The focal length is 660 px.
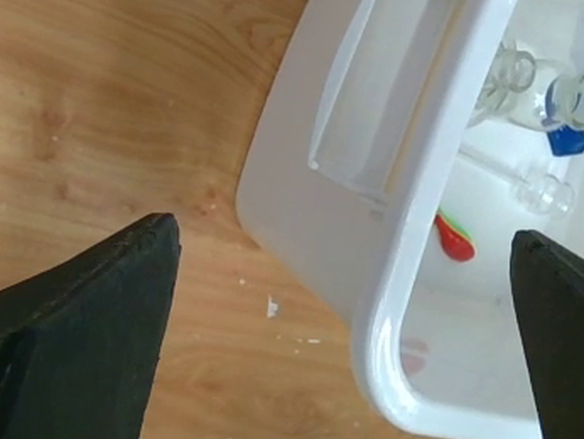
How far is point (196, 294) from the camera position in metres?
0.388

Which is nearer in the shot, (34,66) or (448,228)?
(34,66)

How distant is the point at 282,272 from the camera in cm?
41.1

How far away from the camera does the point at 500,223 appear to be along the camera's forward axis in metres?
0.488

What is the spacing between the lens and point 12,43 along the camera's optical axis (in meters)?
0.309

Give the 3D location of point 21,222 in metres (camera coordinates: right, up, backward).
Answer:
(-0.132, 0.000, -0.333)

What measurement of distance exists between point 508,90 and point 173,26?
0.182 meters

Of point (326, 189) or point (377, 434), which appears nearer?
point (326, 189)

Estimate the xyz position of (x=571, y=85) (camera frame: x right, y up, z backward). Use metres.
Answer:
(0.169, 0.081, -0.381)

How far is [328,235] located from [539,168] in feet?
0.921

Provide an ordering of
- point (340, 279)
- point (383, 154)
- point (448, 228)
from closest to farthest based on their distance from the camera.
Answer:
point (383, 154) < point (340, 279) < point (448, 228)

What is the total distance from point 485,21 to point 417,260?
83 mm

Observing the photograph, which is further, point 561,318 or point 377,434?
point 377,434

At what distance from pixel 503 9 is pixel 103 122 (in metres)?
0.210

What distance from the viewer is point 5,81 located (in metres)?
0.313

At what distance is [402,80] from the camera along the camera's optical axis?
0.242m

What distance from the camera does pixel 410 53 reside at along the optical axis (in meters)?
0.242

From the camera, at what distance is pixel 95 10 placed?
0.321 m

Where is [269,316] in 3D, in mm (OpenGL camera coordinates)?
(-13, -59, -415)

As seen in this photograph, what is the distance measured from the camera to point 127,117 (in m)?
0.343

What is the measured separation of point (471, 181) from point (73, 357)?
400 millimetres

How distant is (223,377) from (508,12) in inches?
11.08

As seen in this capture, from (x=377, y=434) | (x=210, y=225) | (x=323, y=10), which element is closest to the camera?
(x=323, y=10)
